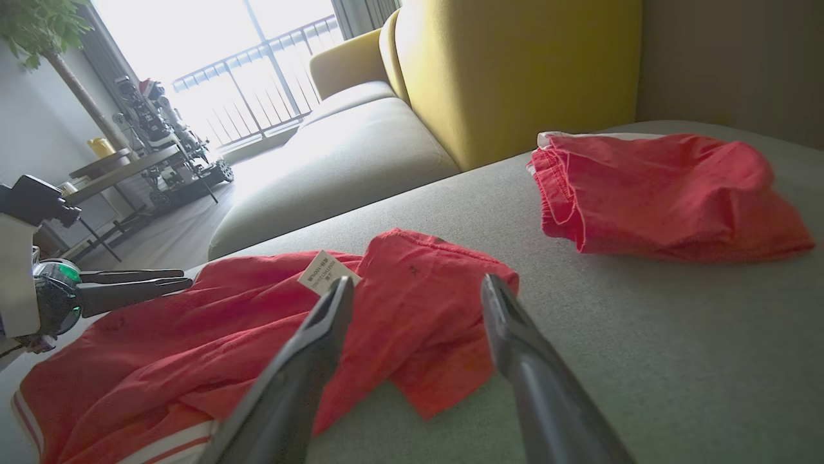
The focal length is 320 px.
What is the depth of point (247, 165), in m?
2.870
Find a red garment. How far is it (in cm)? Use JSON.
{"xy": [667, 197], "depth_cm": 20.5}
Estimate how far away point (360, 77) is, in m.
2.284
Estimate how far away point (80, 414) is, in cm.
21.8
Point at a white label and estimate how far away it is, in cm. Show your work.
Position in the image: (324, 269)
Endpoints: (318, 294), (341, 263)
Size in the image = sqrt((341 - 318)^2 + (294 - 263)^2) = 39 px
Actual size ≈ 2.2 cm
Depth = focal length * actual size / size in the image = 320 * 2.2 / 39 = 18.1 cm
